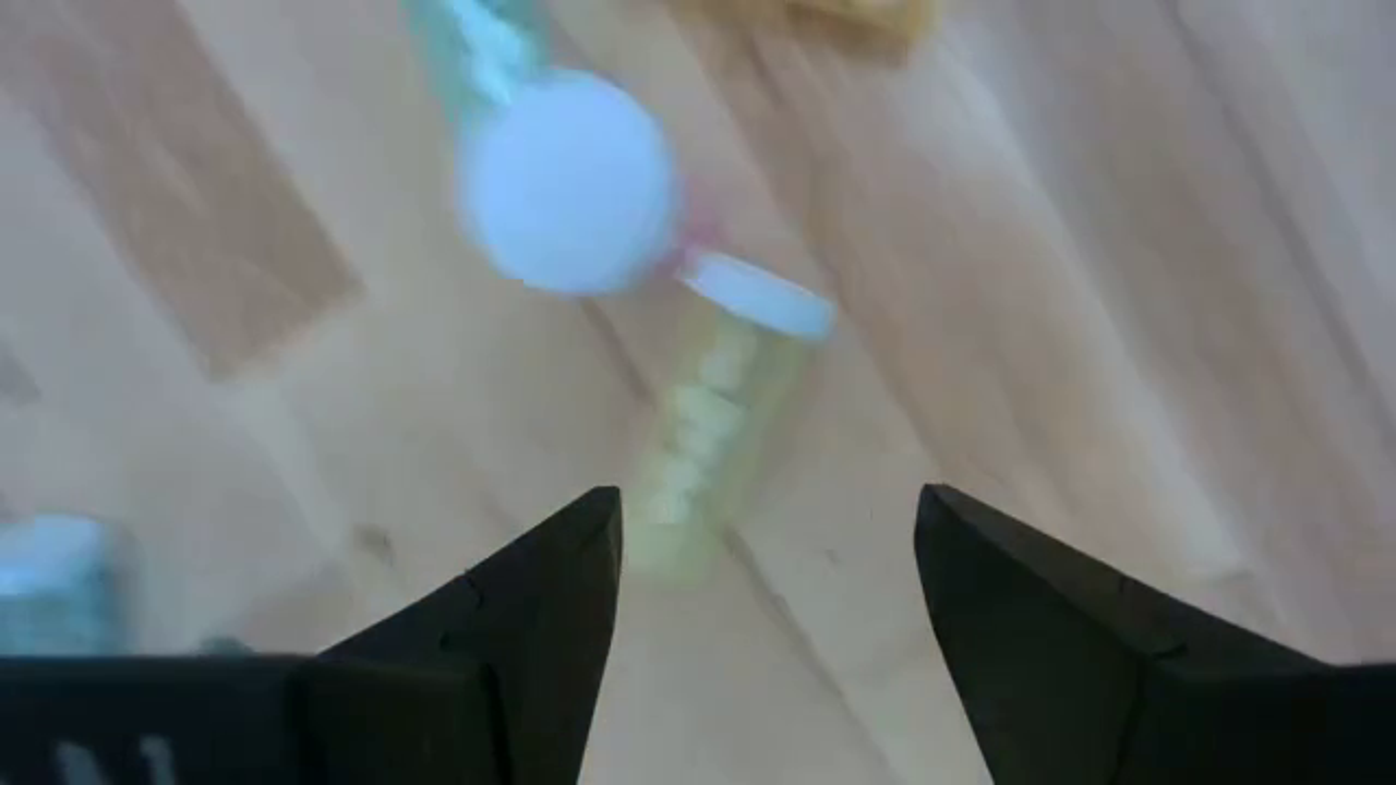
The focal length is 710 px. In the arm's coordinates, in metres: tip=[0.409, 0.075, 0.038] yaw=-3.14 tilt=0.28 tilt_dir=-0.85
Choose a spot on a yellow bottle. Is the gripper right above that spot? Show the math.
Yellow bottle: at (703, 426)
Going straight down, the gripper lands at: (791, 452)
Gap right in the image ≈ -0.018 m
Gap up in the image ≈ 0.005 m
Image right, in the arm's axes = (cos(yaw), sin(yaw)) = (cos(-3.14), sin(-3.14)) = (-1.000, -0.002)
Image up, in the arm's axes = (-sin(yaw), cos(yaw)) = (0.002, -1.000)
Move = gap right × image right + gap up × image up = -0.018 × (-1.000, -0.002) + 0.005 × (0.002, -1.000) = (0.018, -0.005) m
New position = tip + move = (0.409, 0.075) + (0.018, -0.005) = (0.427, 0.070) m
Distance to move = √(0.018² + (-0.005)²) = 0.019 m
Lined up (within 0.02 m)? 0.019 < 0.02, so yes
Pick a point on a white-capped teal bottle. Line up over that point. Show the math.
White-capped teal bottle: at (563, 177)
Going straight down, the gripper lands at: (791, 452)
Gap right in the image ≈ -0.024 m
Gap up in the image ≈ 0.047 m
Image right, in the arm's axes = (cos(yaw), sin(yaw)) = (cos(-3.14), sin(-3.14)) = (-1.000, -0.002)
Image up, in the arm's axes = (-sin(yaw), cos(yaw)) = (0.002, -1.000)
Move = gap right × image right + gap up × image up = -0.024 × (-1.000, -0.002) + 0.047 × (0.002, -1.000) = (0.024, -0.047) m
New position = tip + move = (0.409, 0.075) + (0.024, -0.047) = (0.433, 0.028) m
Distance to move = √(0.024² + (-0.047)²) = 0.053 m
Lined up to begin with (within 0.02 m)? 0.053 ≥ 0.02, so no
